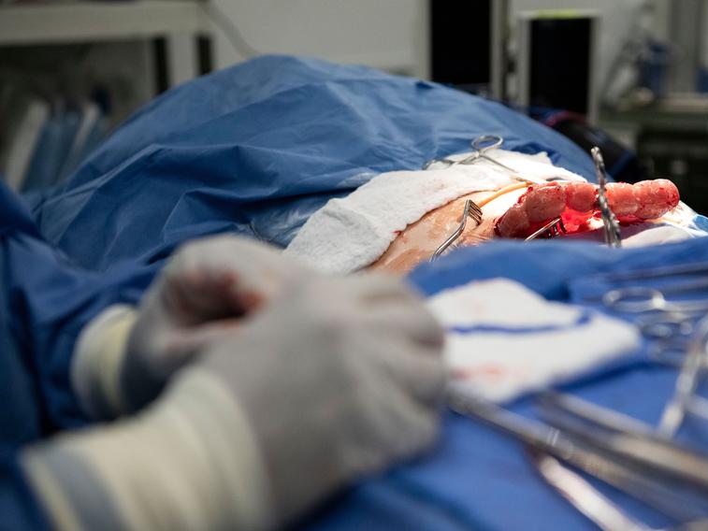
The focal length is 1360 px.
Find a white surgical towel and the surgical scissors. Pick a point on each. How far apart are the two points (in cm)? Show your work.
White surgical towel: at (402, 206), depth ≈ 136.4 cm
Surgical scissors: at (478, 154), depth ≈ 149.3 cm
Offset in the image plane ≈ 10.2 cm
Depth offset = 149.3 − 136.4 = 12.9 cm
Distance = √(offset in the image plane² + depth offset²) = √(10.2² + 12.9²) = 16.4 cm
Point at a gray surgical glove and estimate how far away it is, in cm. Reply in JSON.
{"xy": [175, 320], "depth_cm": 95.1}
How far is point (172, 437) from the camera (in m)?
0.836
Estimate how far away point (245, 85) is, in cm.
167.1
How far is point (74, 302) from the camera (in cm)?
108.5
